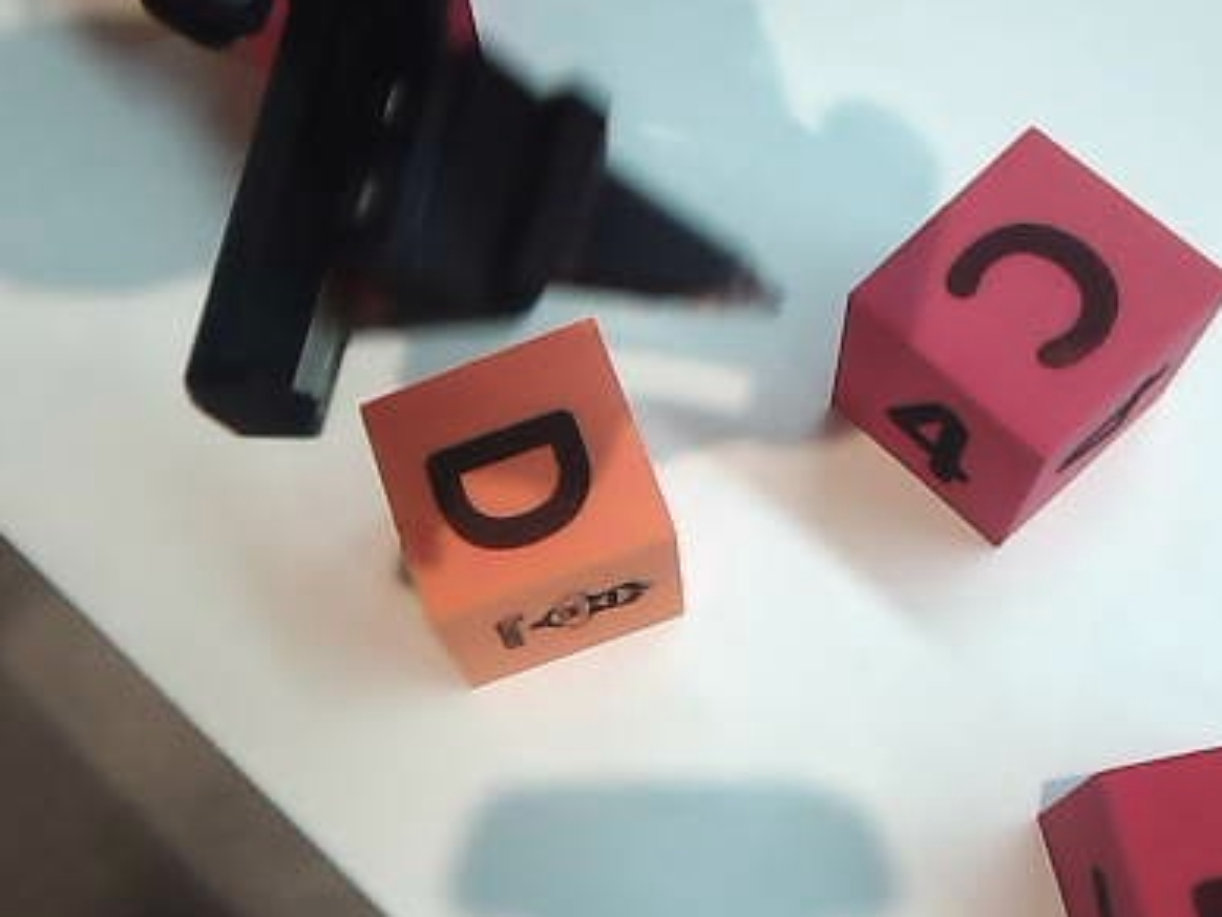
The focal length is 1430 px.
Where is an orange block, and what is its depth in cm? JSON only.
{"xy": [514, 471], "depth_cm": 28.0}
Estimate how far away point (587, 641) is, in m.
0.313
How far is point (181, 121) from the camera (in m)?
0.374
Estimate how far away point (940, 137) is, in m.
0.342
